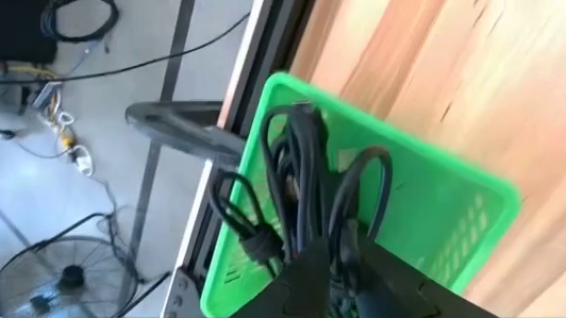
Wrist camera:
Q: Are the gripper and the green basket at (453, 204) aligned to within 27 millimeters?
A: nope
